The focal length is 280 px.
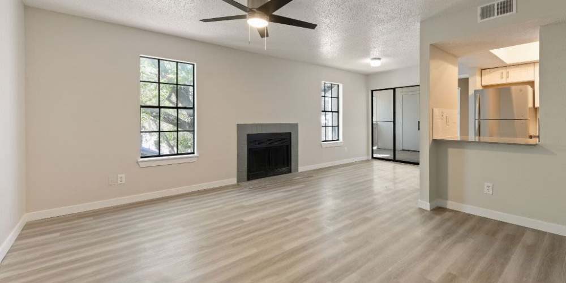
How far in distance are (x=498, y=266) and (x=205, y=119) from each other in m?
4.22

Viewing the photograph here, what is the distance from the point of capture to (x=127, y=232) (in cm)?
297

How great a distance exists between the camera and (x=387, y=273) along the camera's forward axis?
2.14 m

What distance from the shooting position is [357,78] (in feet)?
25.8

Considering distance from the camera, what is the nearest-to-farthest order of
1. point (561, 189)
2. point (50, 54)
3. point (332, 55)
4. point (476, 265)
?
point (476, 265), point (561, 189), point (50, 54), point (332, 55)

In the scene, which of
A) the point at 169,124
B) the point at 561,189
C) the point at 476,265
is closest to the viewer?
the point at 476,265

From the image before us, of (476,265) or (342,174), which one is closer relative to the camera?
(476,265)

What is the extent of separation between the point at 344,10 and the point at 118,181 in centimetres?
381

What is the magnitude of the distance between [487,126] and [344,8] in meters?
3.83

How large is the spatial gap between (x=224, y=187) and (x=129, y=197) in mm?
1494

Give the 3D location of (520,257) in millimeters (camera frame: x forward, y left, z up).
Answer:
(2385, -1999, -979)

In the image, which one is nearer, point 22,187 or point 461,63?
point 22,187

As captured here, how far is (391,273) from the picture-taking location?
2.14 metres

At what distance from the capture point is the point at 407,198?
417 centimetres

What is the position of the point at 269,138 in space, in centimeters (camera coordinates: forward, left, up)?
(585, 29, 5)

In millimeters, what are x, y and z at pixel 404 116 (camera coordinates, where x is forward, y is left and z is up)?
(9617, -4123, 836)

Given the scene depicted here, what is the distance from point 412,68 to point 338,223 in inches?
212

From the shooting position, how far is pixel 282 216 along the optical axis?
3432 mm

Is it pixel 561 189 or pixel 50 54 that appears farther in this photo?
pixel 50 54

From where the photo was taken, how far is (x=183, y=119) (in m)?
4.73

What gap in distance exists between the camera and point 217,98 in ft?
16.4

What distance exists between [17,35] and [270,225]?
3.33 meters

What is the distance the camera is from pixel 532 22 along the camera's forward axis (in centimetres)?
291
